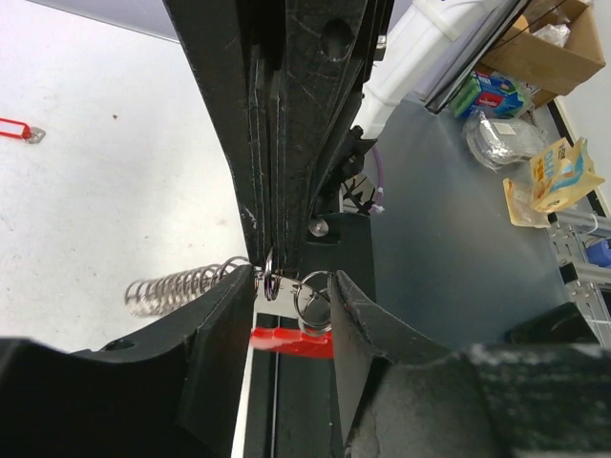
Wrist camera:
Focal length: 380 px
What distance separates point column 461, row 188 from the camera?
687 mm.
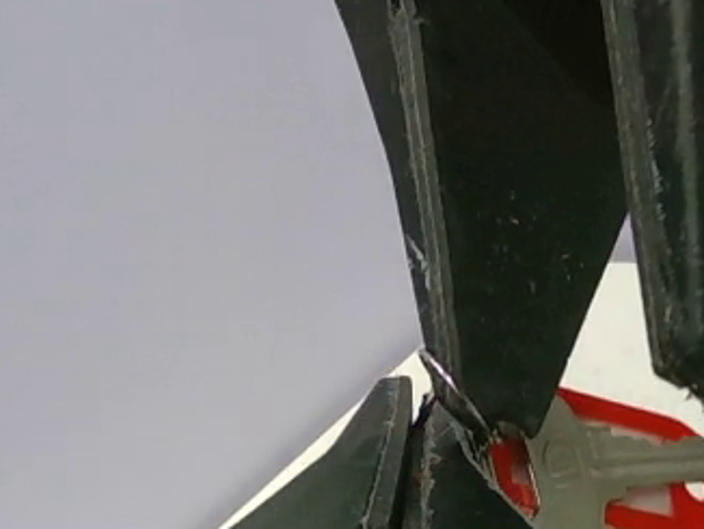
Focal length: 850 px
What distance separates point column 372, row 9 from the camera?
139 mm.
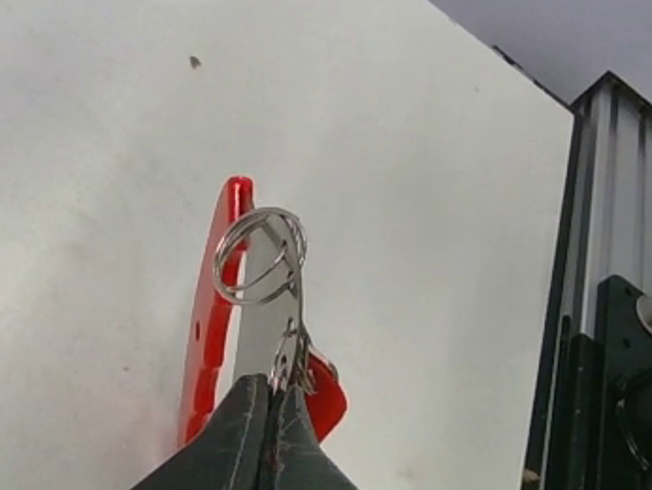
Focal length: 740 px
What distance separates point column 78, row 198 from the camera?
298 mm.
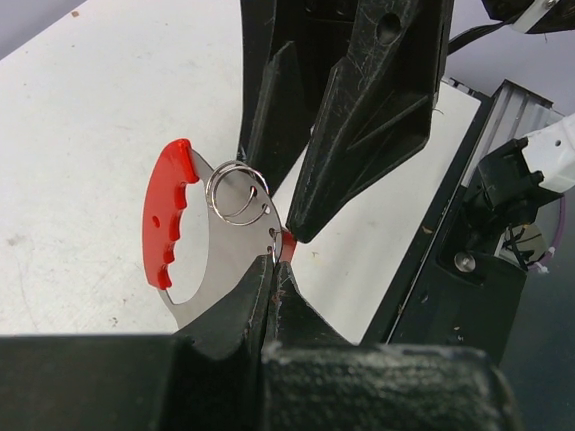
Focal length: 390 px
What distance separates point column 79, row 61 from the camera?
648 mm.
